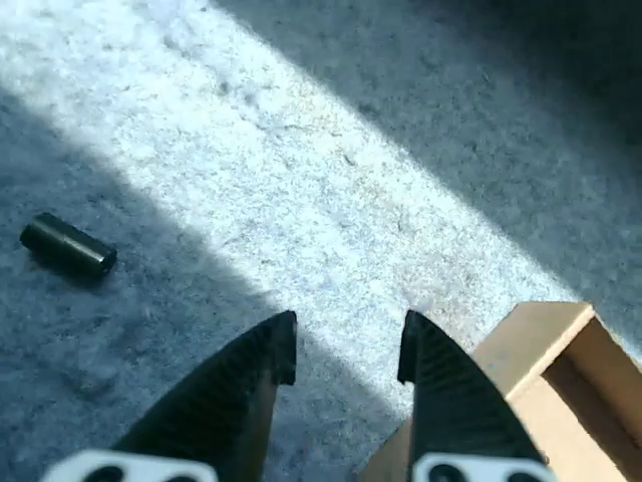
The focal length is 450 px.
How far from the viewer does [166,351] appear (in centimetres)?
21.0

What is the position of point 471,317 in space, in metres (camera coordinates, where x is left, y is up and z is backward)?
(-0.074, -0.041, -0.241)

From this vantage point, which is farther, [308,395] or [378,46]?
[378,46]

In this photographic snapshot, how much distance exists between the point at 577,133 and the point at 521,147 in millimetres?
38

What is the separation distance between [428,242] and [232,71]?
0.135 meters

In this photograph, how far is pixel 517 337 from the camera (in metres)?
0.216

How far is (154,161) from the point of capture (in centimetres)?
22.0

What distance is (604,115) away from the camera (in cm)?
27.1

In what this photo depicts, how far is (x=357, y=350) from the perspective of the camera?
22.7cm

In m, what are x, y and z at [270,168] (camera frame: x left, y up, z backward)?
(0.032, 0.037, -0.230)

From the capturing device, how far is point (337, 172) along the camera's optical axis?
236mm

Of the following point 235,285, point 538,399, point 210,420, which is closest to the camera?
point 210,420

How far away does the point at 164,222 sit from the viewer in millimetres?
217

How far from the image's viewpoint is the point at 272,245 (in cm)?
22.5

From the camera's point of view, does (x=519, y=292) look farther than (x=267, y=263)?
Yes

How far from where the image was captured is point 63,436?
198mm

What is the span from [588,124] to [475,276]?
11.8 cm

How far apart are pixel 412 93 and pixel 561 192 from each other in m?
0.102

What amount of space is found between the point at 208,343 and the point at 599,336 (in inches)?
7.09

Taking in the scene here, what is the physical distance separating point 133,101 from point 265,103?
0.208 feet

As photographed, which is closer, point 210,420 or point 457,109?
point 210,420

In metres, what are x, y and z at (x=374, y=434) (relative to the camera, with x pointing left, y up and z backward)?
(-0.021, -0.095, -0.224)

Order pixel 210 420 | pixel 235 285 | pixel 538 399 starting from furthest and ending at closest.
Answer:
pixel 538 399, pixel 235 285, pixel 210 420
